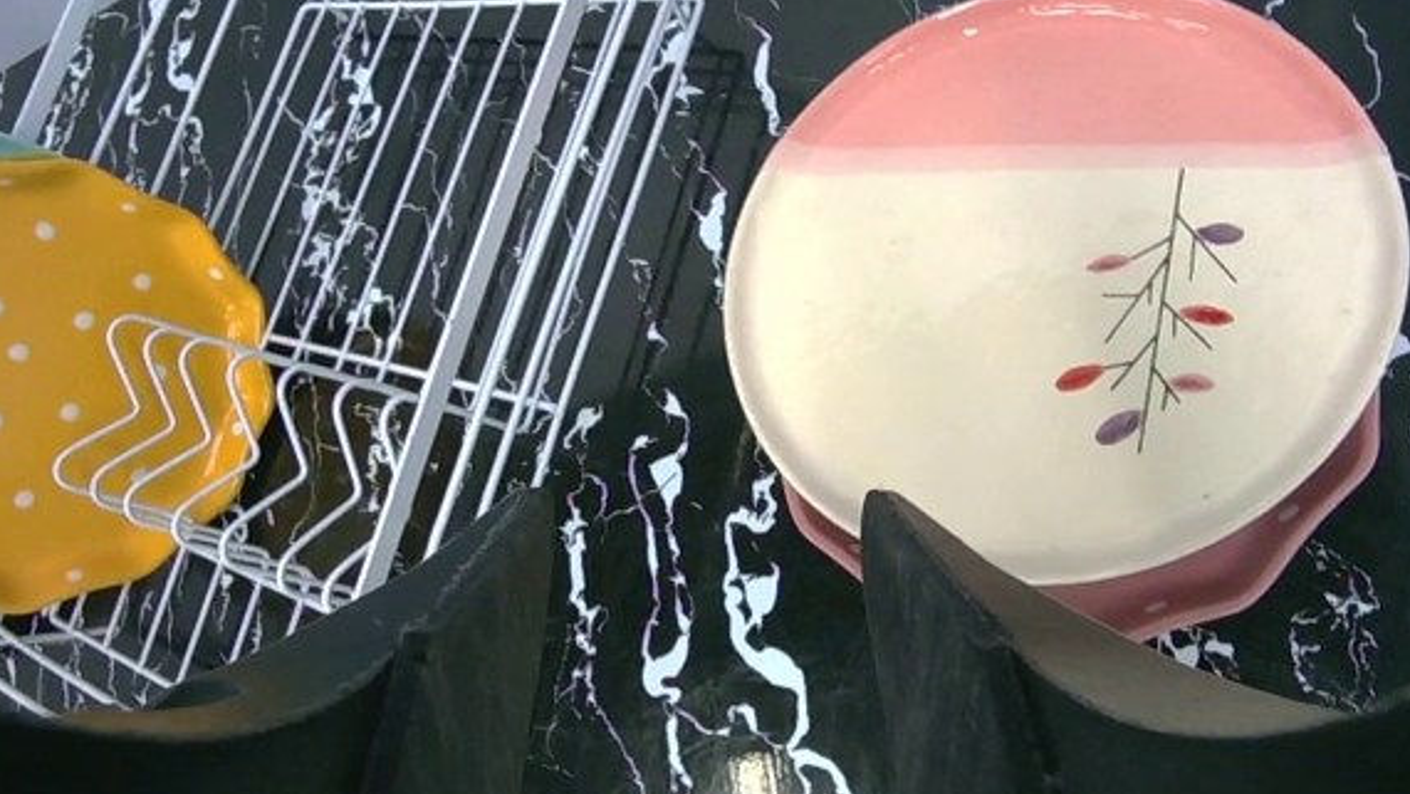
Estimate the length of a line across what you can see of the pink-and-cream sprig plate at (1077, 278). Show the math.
Physical size ≈ 20.8 cm
Edge pixels: (741, 216), (1384, 367)
Size in the image = √((1384 − 741)² + (367 − 216)²) = 660 px
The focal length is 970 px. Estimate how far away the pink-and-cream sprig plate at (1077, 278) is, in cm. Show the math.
Distance from the camera = focal length × physical size / size in the image = 970 × 20.8 / 660 = 30.6 cm
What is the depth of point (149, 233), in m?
0.44
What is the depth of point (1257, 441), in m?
0.27
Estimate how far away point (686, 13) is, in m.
0.45
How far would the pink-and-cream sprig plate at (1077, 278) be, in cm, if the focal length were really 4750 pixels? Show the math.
Distance from the camera = focal length × physical size / size in the image = 4750 × 20.8 / 660 = 149.7 cm
